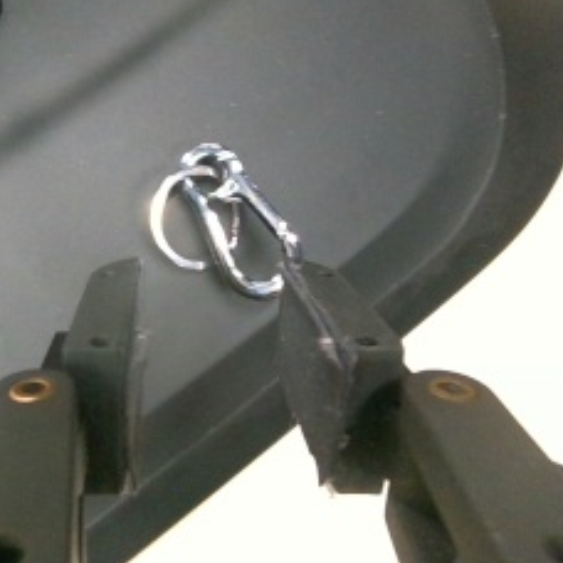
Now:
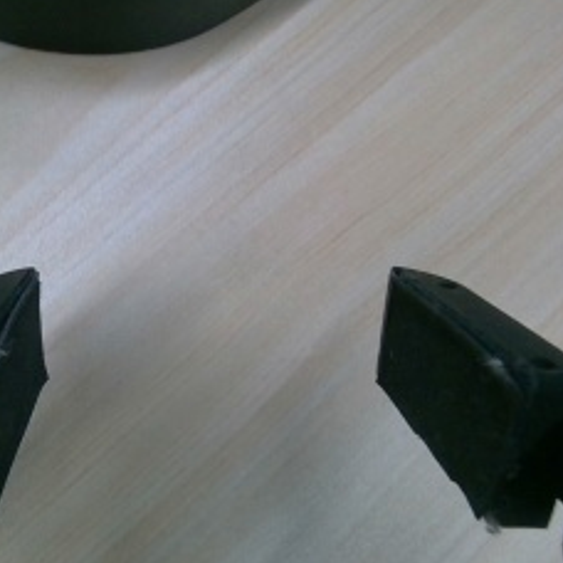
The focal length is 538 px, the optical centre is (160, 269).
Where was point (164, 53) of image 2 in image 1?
out of view
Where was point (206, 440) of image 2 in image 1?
out of view
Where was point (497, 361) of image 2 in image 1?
on the gripper
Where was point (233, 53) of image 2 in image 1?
out of view
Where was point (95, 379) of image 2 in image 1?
out of view
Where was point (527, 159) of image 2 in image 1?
out of view
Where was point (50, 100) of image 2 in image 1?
out of view
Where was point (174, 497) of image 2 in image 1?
out of view
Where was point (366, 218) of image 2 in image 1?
out of view
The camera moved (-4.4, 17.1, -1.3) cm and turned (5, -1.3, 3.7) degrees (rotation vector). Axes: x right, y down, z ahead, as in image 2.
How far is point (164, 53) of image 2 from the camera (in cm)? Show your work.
Same point in image 1: out of view, so can't triangulate
Estimated depth ≈ 15.1 cm
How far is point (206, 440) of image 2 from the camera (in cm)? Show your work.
Same point in image 1: out of view, so can't triangulate
Estimated depth ≈ 13.6 cm
